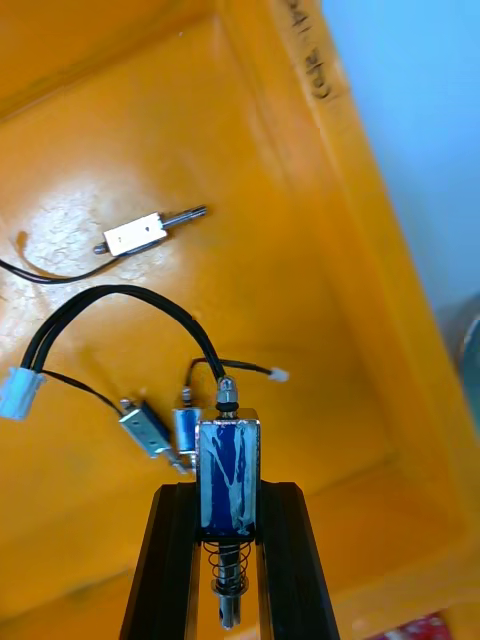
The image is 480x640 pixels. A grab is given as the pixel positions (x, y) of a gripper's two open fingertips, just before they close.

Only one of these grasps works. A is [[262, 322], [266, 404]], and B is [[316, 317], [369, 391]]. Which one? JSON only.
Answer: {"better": "A", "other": "misses"}

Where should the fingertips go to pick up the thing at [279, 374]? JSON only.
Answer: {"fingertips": [[252, 342], [258, 387]]}

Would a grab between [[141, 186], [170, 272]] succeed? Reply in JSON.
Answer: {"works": true}

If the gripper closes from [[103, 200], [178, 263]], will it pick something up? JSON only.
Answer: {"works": true}

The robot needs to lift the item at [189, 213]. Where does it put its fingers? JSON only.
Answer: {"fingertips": [[146, 195], [171, 260]]}

